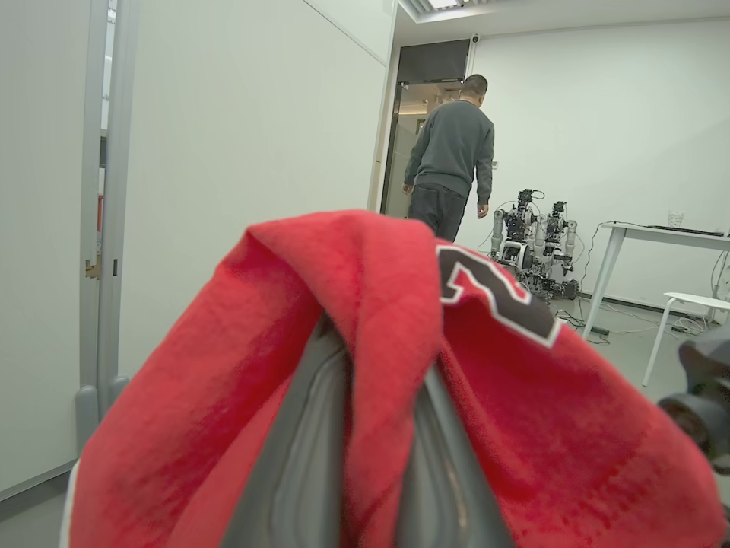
<question>I'm wondering how far the point at (187, 36) is from the white table at (705, 239). Measure in cm. A rough figure will do. Write numbers in words.</question>
<answer>two hundred fifty centimetres</answer>
<question>i need the depth for the point at (585, 116)
Measure in cm. A rough figure will do. Write numbers in words.</question>
<answer>three hundred forty-one centimetres</answer>
<question>Tell me the distance between the camera and the white table at (705, 239). Measure in cm. A rough figure will do. Write numbers in words.</question>
<answer>one hundred ninety-four centimetres</answer>
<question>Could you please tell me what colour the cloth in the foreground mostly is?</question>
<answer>The cloth is mostly red.</answer>
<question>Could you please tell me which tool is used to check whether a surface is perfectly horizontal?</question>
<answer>A spirit level</answer>
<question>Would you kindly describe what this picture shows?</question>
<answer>A gripper holds up a cloth in a bright room, with a person facing away, robotic equipment and a table in the background.</answer>
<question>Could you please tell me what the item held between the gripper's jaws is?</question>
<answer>A piece of fabric</answer>
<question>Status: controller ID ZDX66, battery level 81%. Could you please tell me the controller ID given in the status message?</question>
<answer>ZDX66</answer>
